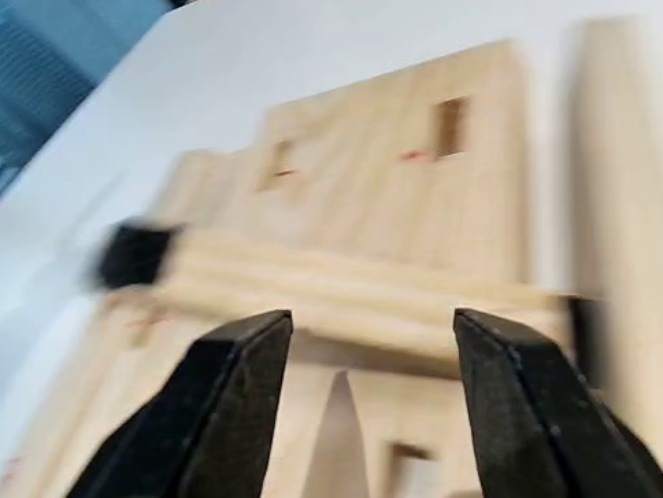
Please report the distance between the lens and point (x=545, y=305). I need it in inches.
5 in.
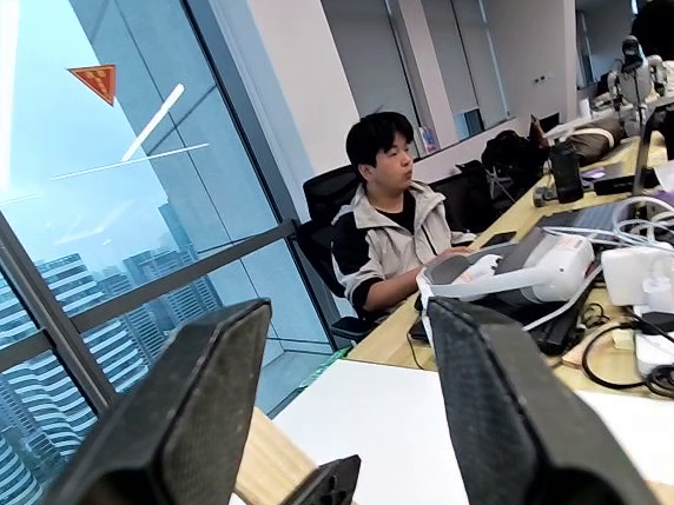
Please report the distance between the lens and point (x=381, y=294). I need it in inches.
43 in.
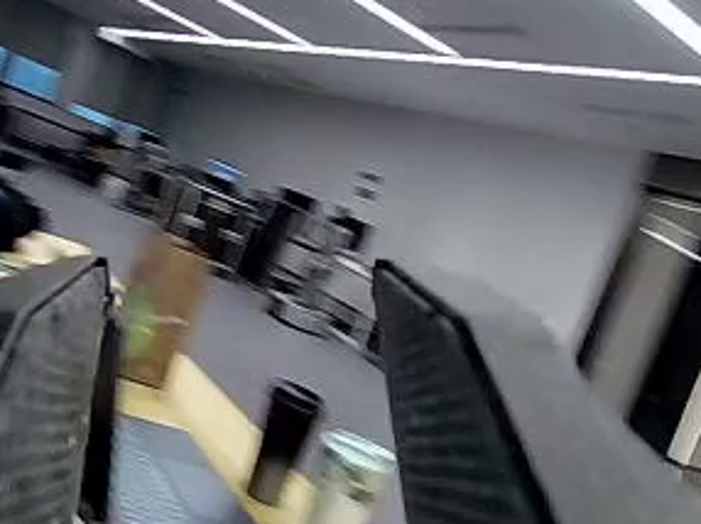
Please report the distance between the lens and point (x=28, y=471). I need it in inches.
3 in.
